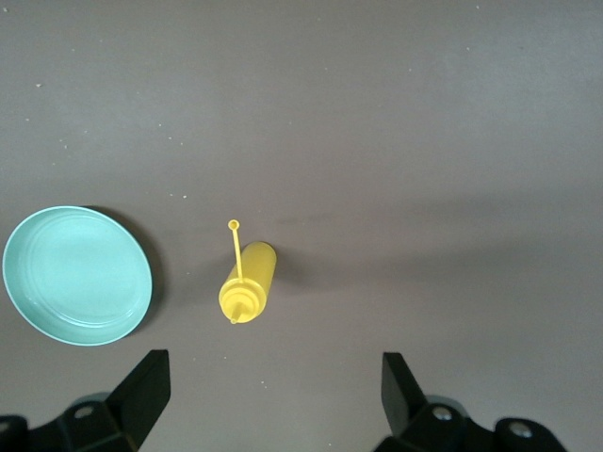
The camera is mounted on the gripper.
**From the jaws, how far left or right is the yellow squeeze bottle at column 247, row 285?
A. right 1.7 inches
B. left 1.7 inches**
B

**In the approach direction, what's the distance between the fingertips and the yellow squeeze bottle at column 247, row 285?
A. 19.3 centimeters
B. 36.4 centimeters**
A

